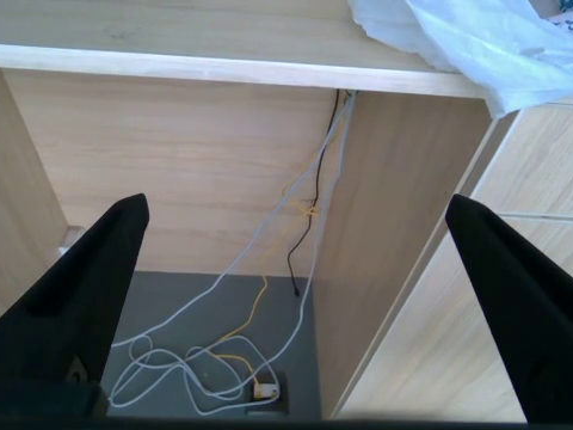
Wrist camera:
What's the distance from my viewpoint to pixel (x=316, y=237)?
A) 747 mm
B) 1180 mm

B

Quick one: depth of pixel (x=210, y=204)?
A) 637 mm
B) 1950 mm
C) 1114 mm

C

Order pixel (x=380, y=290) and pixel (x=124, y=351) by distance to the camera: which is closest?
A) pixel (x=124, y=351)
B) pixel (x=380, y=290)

B

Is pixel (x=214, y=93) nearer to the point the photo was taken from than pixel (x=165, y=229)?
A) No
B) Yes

B

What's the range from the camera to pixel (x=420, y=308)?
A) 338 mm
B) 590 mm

B

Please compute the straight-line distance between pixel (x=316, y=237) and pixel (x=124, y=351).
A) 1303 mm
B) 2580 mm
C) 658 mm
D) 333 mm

C

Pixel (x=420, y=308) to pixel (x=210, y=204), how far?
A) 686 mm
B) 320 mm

A

